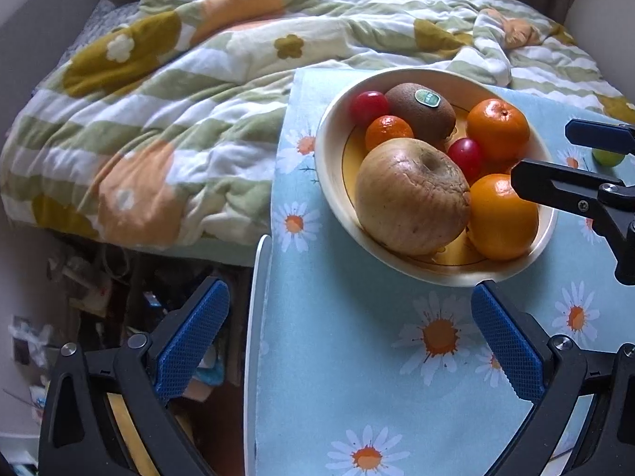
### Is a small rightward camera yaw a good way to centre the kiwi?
yes

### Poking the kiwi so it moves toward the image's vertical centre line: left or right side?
right

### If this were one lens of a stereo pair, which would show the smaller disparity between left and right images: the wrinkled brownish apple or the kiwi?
the kiwi

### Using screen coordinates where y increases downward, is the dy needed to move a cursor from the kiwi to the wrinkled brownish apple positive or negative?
positive

